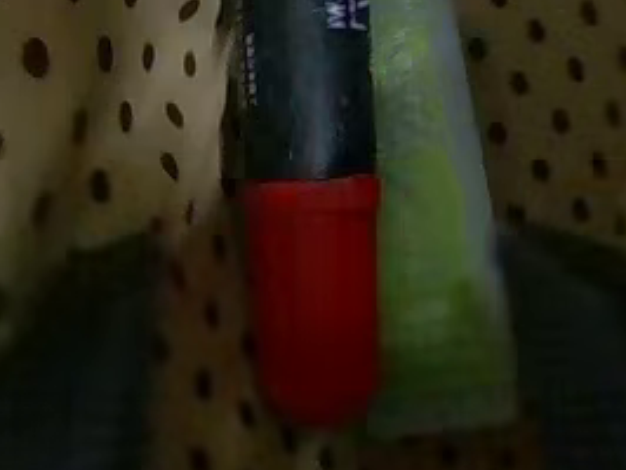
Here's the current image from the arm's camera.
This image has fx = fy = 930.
Looking at the picture, what's the actual width of the red cap near (x=309, y=231)? Use cm. Digits only. -> 1.6
Can you estimate how far the red cap near (x=309, y=231) is from the green highlighter near (x=445, y=332)? Use cm. Digits only. -> 2.3
What is the distance between the camera and the red cap near (x=309, y=231)? Use cm. Digits only. -> 11.7
How long does the red cap near (x=309, y=231) measure from end to end? Use cm. Digits only. -> 3.1
From the camera, how far is the green highlighter near (x=445, y=332)? Use cm. Digits only. -> 12.1
